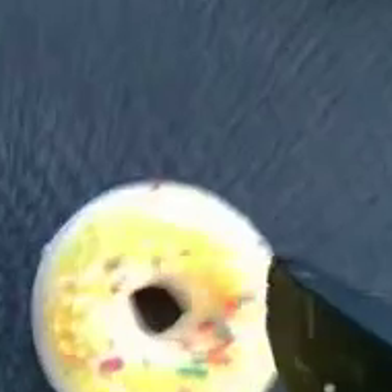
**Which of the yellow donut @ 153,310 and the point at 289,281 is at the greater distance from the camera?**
the yellow donut @ 153,310

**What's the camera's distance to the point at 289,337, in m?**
about 0.101 meters

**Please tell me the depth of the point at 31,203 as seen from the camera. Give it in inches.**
about 5.3 inches

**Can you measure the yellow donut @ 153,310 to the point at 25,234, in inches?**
about 1.2 inches

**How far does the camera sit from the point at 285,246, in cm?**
about 14.7 centimeters

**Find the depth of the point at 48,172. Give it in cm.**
about 13.6 centimeters

